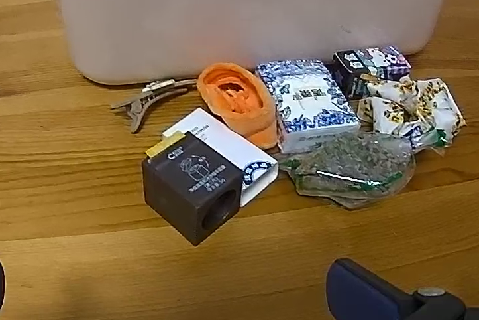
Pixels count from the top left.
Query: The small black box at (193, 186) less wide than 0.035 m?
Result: No
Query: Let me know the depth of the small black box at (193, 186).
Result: 0.229 m
